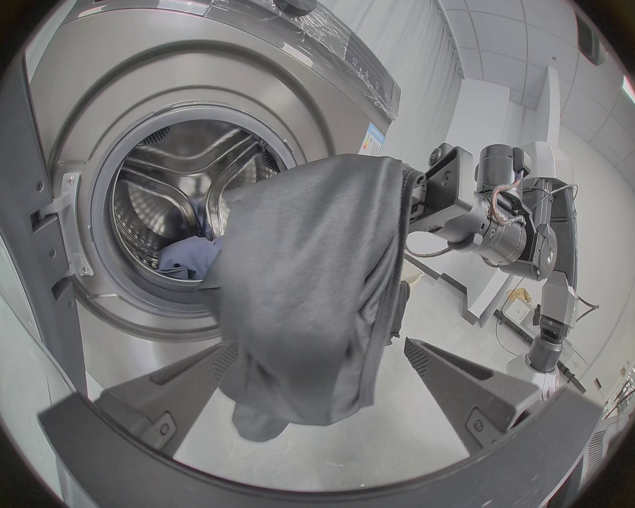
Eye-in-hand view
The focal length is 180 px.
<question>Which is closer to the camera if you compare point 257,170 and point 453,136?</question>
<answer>point 257,170</answer>
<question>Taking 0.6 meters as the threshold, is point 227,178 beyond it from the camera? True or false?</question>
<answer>false</answer>
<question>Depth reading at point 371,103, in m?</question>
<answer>approximately 0.253 meters</answer>
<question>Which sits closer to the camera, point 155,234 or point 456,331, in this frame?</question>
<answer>point 155,234</answer>
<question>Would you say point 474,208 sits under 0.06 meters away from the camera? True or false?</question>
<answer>false</answer>
